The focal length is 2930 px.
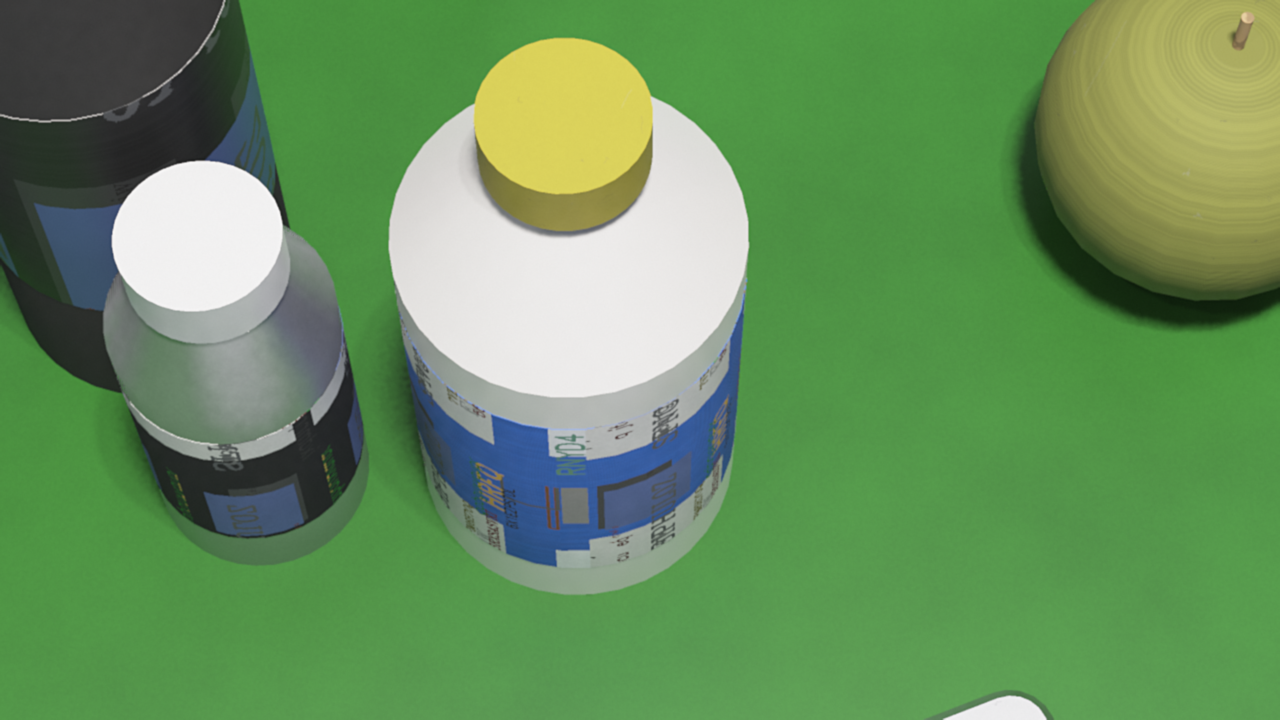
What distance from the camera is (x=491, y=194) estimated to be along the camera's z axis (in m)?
0.496

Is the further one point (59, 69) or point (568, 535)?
point (568, 535)

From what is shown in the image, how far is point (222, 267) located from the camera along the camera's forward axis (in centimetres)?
51.6

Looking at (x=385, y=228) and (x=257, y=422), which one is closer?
(x=257, y=422)

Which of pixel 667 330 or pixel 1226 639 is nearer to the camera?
pixel 667 330

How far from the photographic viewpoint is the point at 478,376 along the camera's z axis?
515 mm

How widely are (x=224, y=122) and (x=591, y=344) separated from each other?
0.090 m

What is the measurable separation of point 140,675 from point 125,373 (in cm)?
8.1

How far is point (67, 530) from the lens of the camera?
0.606 m

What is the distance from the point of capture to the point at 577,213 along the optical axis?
1.604 ft

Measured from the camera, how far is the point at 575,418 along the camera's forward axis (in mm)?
521

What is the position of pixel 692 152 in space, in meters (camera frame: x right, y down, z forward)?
(0.009, -0.037, 0.521)

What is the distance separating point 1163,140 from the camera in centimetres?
57.8

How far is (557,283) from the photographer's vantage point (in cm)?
50.2

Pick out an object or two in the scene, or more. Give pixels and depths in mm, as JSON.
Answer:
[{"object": "bottle", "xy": [572, 320], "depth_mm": 506}]

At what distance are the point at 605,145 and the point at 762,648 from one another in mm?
147

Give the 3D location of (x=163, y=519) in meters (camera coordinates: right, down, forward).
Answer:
(-0.099, 0.033, 0.607)

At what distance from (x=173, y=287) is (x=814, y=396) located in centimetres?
16.0
